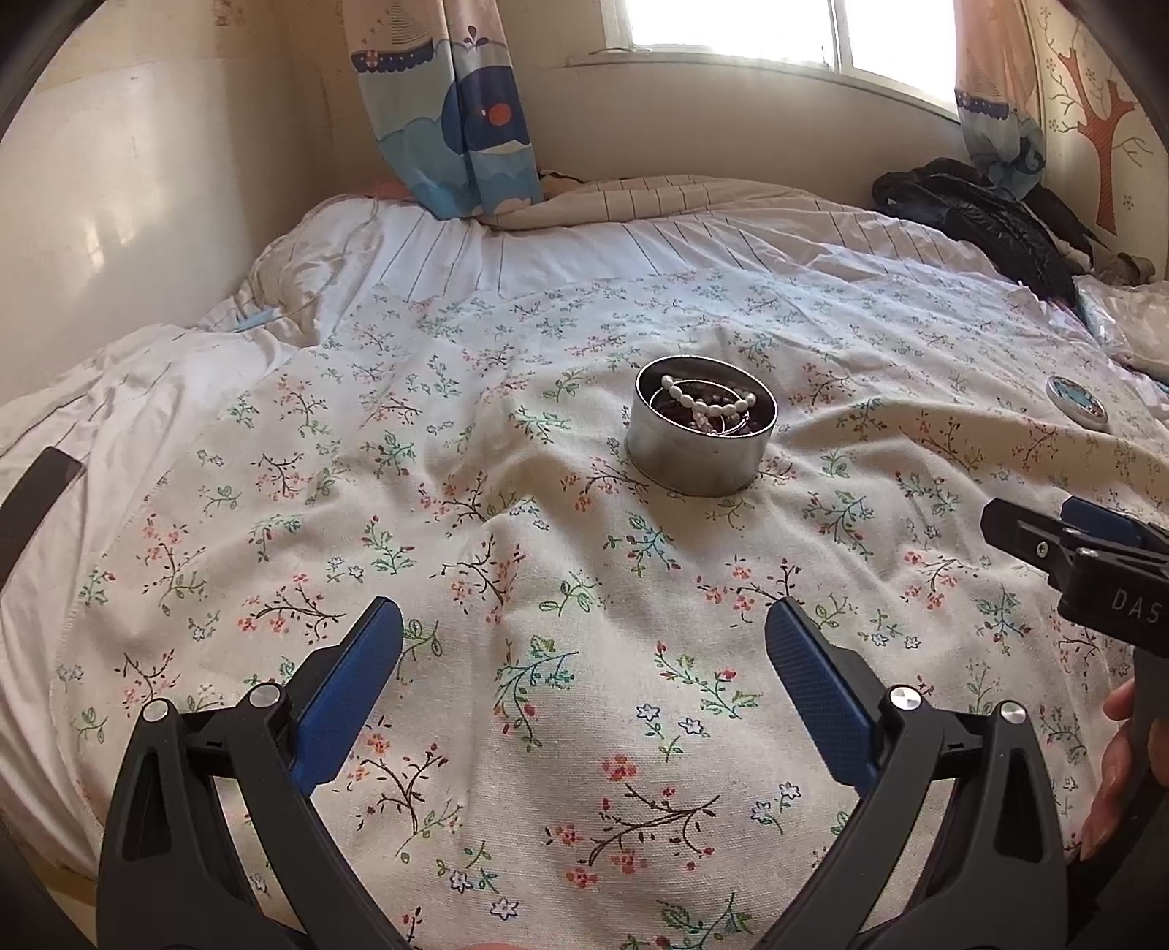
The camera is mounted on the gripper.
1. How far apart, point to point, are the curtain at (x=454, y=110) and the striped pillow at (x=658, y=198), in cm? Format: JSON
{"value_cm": 47.7}
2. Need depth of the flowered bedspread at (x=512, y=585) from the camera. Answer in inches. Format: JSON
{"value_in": 8.6}
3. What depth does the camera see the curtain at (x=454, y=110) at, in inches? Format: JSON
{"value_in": 26.7}
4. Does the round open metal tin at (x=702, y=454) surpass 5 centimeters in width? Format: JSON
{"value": true}
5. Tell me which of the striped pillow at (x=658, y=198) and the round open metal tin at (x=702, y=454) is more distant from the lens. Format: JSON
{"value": "striped pillow"}
